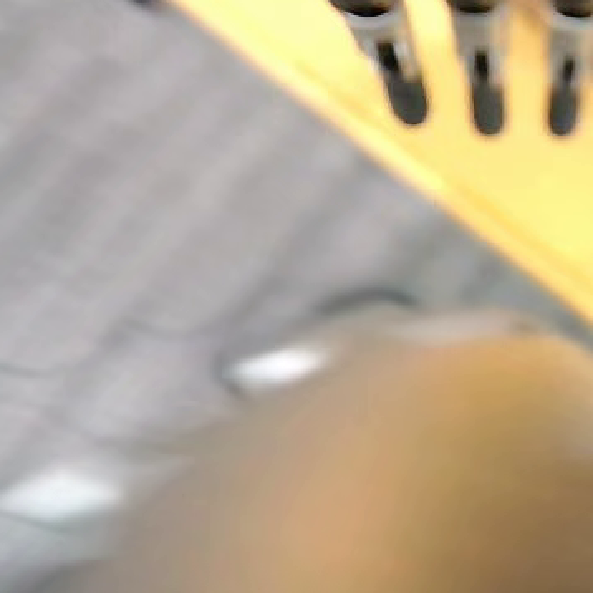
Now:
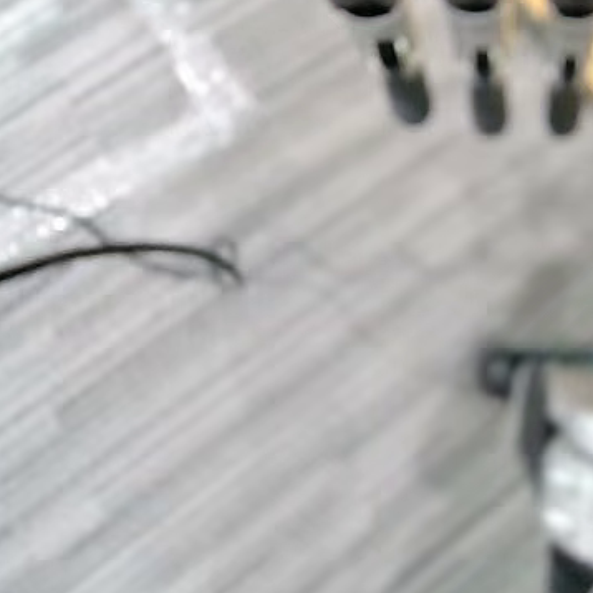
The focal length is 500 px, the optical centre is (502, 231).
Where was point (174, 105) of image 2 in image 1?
out of view
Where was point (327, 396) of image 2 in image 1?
[28, 435]
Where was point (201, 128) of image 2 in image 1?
out of view
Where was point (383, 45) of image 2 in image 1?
on the gripper
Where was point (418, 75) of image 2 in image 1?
on the gripper
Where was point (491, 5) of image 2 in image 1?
on the gripper
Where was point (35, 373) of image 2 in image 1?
out of view
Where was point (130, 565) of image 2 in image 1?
out of view
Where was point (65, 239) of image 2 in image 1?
out of view
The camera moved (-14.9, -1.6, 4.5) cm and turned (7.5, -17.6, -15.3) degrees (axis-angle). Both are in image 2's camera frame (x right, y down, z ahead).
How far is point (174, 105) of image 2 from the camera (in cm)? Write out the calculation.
In image 1: out of view, so can't triangulate
Estimated depth ≈ 60.4 cm
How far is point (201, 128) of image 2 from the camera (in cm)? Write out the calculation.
In image 1: out of view, so can't triangulate
Estimated depth ≈ 59.5 cm
